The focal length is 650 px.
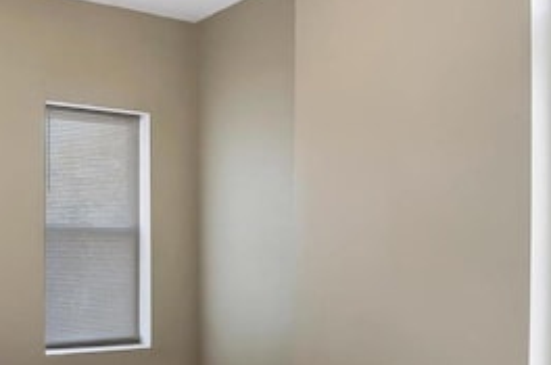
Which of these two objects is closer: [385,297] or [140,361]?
[385,297]

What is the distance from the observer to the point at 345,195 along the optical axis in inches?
131

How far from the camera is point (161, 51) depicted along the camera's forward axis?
4.61m

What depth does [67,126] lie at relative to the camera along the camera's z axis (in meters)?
4.18

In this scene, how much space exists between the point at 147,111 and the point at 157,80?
0.24m

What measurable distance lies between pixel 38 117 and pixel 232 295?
5.59 feet

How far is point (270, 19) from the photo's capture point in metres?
4.24

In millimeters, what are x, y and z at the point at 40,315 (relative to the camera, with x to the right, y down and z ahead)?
(-1468, 831, 3826)

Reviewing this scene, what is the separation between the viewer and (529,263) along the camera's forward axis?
2.64 metres

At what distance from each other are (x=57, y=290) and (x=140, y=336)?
0.71 m

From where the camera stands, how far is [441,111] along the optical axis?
297 cm

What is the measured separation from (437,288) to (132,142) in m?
2.43

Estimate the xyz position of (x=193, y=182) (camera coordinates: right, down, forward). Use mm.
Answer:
(-602, 8, 4654)

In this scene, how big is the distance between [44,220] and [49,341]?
2.58 ft

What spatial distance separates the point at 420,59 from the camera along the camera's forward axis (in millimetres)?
3075

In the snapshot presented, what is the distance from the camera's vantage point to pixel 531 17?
274cm

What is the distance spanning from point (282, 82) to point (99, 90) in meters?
1.20

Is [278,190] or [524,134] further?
[278,190]

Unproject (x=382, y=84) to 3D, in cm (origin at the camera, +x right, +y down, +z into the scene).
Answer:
(47, -43, 321)

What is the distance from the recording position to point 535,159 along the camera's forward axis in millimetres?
2694

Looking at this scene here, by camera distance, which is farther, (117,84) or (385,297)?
(117,84)
